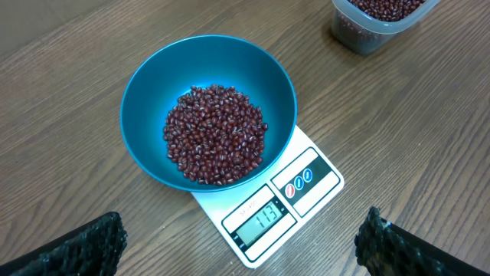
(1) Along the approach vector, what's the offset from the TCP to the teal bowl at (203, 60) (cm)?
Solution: 22.8 centimetres.
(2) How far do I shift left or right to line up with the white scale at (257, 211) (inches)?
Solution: 0.5 inches right.
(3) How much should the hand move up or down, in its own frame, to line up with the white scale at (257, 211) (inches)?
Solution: 4.9 inches down.
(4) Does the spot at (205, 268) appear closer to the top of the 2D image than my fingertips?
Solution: No.
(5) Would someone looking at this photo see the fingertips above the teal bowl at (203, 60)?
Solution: No.
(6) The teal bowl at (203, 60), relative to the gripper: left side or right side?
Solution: Left.
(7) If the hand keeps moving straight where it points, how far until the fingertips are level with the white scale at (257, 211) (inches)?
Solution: 5.6 inches.
